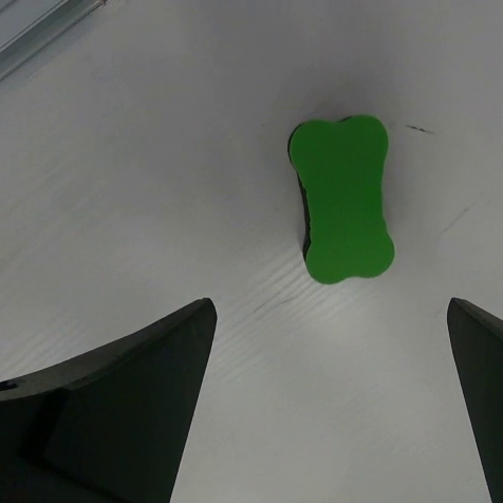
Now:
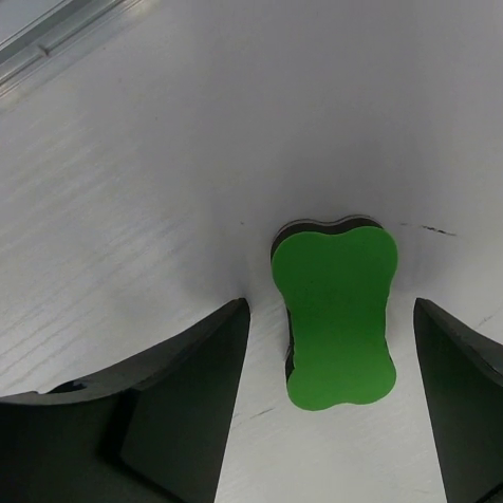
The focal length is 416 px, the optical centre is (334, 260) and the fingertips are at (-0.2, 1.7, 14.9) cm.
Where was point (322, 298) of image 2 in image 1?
[329, 175]
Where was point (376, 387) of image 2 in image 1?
[379, 261]
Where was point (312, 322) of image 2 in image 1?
[324, 200]
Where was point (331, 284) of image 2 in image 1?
[336, 163]
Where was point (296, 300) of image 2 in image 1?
[310, 180]
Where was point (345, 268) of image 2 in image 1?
[346, 150]
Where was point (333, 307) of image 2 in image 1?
[338, 183]
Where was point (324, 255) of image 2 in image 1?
[330, 138]
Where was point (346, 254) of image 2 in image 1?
[346, 137]
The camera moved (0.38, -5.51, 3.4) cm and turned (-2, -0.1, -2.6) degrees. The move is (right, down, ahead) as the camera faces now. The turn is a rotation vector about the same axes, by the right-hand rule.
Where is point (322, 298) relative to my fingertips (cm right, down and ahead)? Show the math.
In image 1: (329, 175)
Lens distortion: small
Without the rotation = (329, 175) rotated by (2, 0.1, 2.6) degrees = (334, 160)
Disparity in y = 160 - 298 = -138 px
Pixels from centre = 160 - 260 = -100 px
Depth = (focal length · move down - pixels from centre · move ahead) / disparity = (416 · (-5.51) - (-100) · 3.4) / (-138) = (-2292.16 - (-340)) / (-138) = -1952.16 / (-138) = 14.1 cm
Right of the camera = (x - centre x) · depth / focal length = (322 - 334) · 14.1 / 416 = -0.4 cm
Down from the camera = (y - centre y) · depth / focal length = (298 - 260) · 14.1 / 416 = 1.3 cm
Offset = (right, down, depth) - fingertips = (-0.4, 1.3, 14.1) - (-0.2, 1.7, 14.9) = (-0.2, -0.4, -0.8) cm
Would closing now pinch that exact spot? yes
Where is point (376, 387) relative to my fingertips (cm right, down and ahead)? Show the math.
In image 1: (379, 261)
Lens distortion: small
Without the rotation = (379, 261) rotated by (2, 0.1, 2.6) degrees = (380, 249)
Disparity in y = 249 - 387 = -138 px
Pixels from centre = 249 - 260 = -11 px
Depth = (focal length · move down - pixels from centre · move ahead) / disparity = (416 · (-5.51) - (-11) · 3.4) / (-138) = (-2292.16 - (-37.4)) / (-138) = -2254.76 / (-138) = 16.3 cm
Right of the camera = (x - centre x) · depth / focal length = (376 - 334) · 16.3 / 416 = 1.6 cm
Down from the camera = (y - centre y) · depth / focal length = (387 - 260) · 16.3 / 416 = 5.0 cm
Offset = (right, down, depth) - fingertips = (1.6, 5.0, 16.3) - (-0.2, 1.7, 14.9) = (1.8, 3.3, 1.4) cm
Would closing now pinch that exact spot? no
